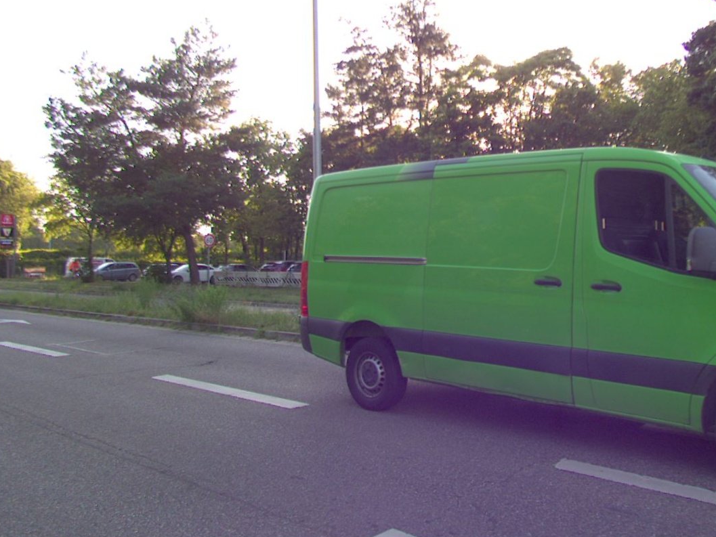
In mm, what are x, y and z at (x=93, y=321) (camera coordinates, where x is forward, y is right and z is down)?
(18148, -6553, 1286)

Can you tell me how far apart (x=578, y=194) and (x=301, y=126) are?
5077cm

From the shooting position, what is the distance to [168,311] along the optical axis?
1781cm

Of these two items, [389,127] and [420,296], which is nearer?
[420,296]

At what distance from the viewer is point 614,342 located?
4.64 metres

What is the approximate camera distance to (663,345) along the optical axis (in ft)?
14.3

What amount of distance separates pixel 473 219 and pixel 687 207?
5.85 ft

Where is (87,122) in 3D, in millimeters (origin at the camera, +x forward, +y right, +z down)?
(38412, -14295, -7660)

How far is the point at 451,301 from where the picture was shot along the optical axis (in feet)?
18.9

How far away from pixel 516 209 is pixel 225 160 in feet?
138

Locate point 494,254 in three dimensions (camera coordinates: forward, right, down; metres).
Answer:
(5.47, 1.13, -0.11)

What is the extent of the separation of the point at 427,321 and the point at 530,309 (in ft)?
3.55

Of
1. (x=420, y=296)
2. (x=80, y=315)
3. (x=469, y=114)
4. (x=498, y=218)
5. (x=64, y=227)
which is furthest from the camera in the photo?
(x=64, y=227)

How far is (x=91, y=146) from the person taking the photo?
3709cm

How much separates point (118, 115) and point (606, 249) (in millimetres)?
37798

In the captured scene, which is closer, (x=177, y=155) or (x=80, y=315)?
(x=80, y=315)

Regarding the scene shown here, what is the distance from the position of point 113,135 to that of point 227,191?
258 inches

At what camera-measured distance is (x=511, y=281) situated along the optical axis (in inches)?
210

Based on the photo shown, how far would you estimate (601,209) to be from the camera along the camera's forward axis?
6.10 m

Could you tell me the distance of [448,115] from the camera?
44639 millimetres

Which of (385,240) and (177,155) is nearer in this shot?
(385,240)

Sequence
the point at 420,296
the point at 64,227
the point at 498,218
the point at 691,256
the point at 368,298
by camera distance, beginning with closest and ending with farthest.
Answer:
the point at 691,256 → the point at 498,218 → the point at 420,296 → the point at 368,298 → the point at 64,227

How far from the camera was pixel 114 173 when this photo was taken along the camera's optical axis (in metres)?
38.5
